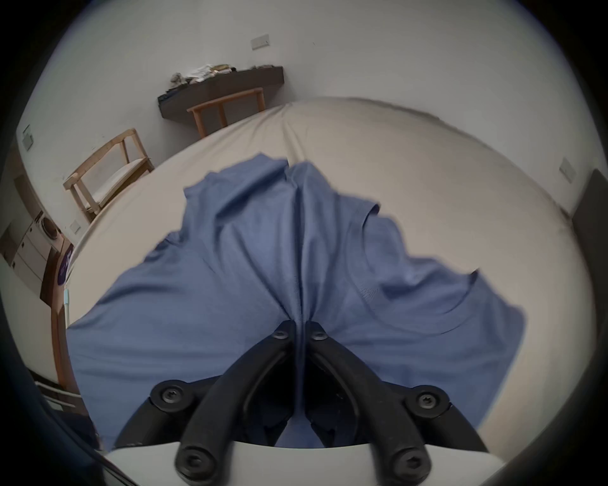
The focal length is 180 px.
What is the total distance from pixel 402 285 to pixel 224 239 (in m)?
0.185

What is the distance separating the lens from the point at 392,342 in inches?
4.76

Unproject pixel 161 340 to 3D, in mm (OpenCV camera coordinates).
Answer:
(-136, 93, 121)

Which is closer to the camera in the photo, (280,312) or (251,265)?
(280,312)

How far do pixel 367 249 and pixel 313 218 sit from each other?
0.062 metres

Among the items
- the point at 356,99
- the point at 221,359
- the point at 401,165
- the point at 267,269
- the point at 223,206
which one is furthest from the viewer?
the point at 356,99

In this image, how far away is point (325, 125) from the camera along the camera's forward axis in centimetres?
46.0

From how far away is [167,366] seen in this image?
0.105 m

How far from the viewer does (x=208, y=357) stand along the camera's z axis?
0.116 metres

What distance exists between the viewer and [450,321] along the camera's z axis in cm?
12.2

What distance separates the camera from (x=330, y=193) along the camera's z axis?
215mm

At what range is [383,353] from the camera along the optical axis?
11.8cm

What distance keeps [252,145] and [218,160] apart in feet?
0.313

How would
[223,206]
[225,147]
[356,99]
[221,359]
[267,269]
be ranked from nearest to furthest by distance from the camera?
1. [221,359]
2. [267,269]
3. [223,206]
4. [225,147]
5. [356,99]

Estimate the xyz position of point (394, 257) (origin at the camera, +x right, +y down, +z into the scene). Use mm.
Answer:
(87, 13, 160)

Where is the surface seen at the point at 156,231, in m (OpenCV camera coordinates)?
(-0.240, -0.020, 0.228)

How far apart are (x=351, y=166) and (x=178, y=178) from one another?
0.381 m

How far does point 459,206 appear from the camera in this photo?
0.225m

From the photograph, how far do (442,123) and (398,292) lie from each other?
41.05 inches

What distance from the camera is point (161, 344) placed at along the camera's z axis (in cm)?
11.8

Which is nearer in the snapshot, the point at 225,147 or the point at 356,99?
the point at 225,147

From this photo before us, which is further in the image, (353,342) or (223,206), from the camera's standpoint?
(223,206)

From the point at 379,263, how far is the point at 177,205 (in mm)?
328
